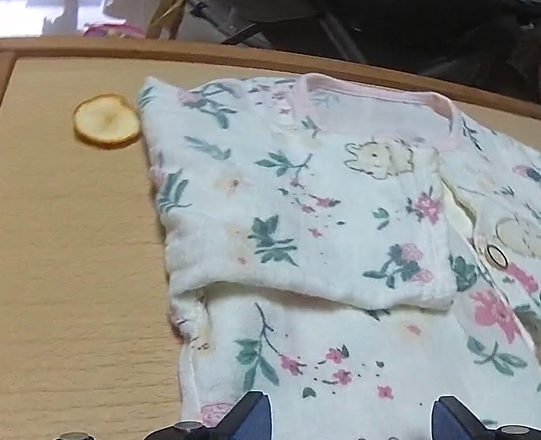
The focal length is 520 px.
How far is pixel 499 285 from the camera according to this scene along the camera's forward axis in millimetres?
237

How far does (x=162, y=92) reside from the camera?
0.840 feet

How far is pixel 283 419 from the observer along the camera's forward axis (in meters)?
0.160

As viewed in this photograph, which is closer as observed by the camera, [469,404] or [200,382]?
[200,382]

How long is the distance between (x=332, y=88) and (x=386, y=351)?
0.201 m

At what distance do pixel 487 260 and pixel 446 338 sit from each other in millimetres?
62

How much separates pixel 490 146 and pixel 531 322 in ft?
0.550

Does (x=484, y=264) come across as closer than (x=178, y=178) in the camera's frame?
No

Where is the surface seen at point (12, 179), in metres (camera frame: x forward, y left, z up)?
(0.217, 0.117, 0.021)

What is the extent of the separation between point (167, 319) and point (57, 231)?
6.2 cm

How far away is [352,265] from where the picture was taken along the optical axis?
21.6 cm

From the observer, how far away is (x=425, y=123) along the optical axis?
34.8 centimetres

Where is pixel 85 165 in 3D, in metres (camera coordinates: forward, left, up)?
(0.235, 0.087, 0.027)

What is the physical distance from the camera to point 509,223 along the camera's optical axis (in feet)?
0.911

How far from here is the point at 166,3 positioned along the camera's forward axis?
85.5cm

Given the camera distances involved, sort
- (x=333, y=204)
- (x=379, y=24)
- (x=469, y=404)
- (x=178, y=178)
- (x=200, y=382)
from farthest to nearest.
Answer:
1. (x=379, y=24)
2. (x=333, y=204)
3. (x=178, y=178)
4. (x=469, y=404)
5. (x=200, y=382)

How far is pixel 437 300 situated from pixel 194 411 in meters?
0.114

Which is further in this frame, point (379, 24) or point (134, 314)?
point (379, 24)

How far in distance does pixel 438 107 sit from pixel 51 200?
27.0 cm

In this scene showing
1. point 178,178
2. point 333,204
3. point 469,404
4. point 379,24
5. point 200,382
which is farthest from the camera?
point 379,24

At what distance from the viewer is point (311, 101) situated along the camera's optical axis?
30.5cm

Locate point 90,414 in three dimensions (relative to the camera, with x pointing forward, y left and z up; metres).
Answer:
(0.152, 0.059, -0.059)

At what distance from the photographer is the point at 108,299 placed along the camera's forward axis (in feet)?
0.608
